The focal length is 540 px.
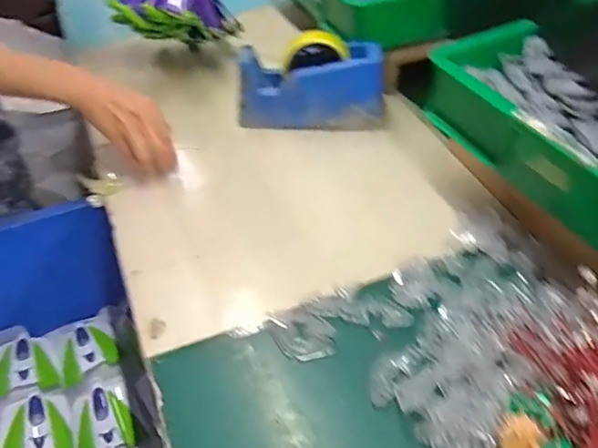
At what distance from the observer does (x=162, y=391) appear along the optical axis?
19.10 inches

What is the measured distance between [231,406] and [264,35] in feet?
2.39

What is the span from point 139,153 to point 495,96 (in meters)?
0.42

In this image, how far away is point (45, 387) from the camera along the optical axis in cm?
77.6

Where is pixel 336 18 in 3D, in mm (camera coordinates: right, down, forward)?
(59, -319, 832)

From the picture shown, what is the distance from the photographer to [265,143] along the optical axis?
2.433 ft

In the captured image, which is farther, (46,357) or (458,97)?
(46,357)

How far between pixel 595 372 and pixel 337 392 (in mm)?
207

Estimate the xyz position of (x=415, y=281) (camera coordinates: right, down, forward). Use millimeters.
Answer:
(119, 59, 550)

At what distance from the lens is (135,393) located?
28.52 inches

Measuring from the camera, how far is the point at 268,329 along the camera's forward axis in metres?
0.53

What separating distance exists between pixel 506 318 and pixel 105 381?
0.55 metres

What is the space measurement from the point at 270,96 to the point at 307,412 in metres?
0.42

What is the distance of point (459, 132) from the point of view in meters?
0.56

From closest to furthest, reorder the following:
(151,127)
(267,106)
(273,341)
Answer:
(273,341) → (151,127) → (267,106)

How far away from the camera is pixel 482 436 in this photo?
418 mm

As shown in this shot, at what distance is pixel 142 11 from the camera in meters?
0.77

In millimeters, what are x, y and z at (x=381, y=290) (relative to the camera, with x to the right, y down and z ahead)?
(85, 69, 550)

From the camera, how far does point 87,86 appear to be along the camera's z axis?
60.9cm

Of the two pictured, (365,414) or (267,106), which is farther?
(267,106)

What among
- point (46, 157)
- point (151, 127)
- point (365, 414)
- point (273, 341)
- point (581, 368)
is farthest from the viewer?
point (46, 157)

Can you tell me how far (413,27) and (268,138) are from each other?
0.26 metres

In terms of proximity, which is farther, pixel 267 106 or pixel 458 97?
pixel 267 106
